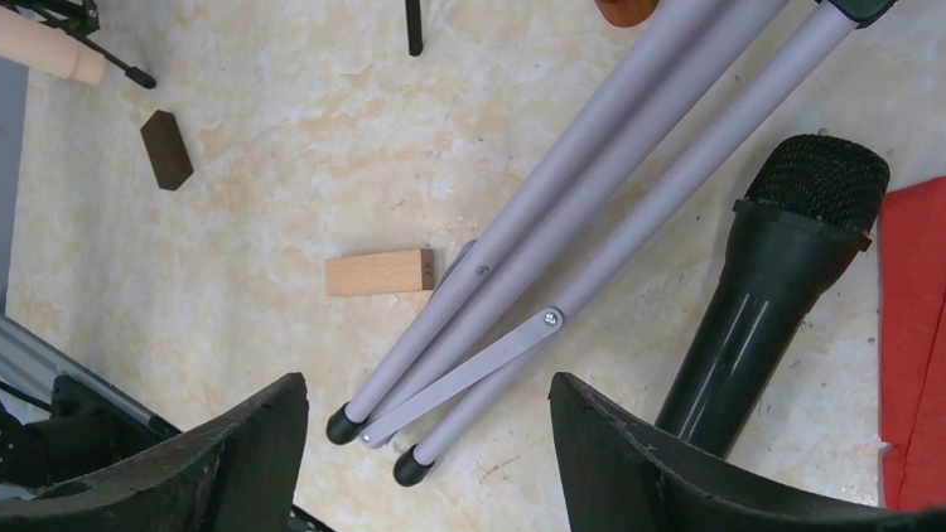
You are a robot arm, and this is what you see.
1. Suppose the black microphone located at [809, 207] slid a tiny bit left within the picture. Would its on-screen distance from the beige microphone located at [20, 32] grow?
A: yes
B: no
B
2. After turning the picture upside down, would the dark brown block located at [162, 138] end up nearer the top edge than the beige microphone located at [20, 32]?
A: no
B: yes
B
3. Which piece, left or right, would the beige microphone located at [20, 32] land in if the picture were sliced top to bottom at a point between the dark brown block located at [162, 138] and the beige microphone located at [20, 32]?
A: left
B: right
A
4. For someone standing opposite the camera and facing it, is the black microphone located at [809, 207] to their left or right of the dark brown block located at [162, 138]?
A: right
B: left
B
